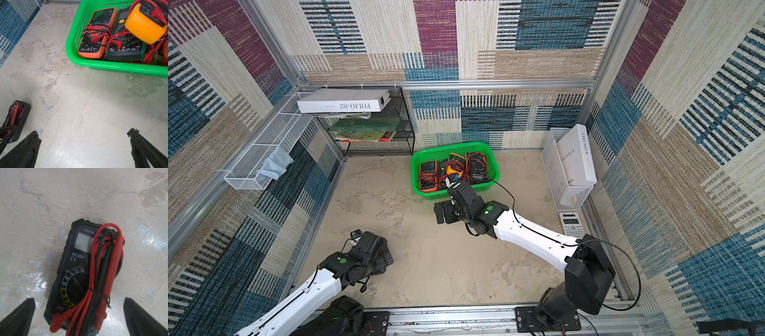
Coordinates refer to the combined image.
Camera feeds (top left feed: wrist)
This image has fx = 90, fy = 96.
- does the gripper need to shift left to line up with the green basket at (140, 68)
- nope
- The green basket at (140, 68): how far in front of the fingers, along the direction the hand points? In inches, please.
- around 4.7 in
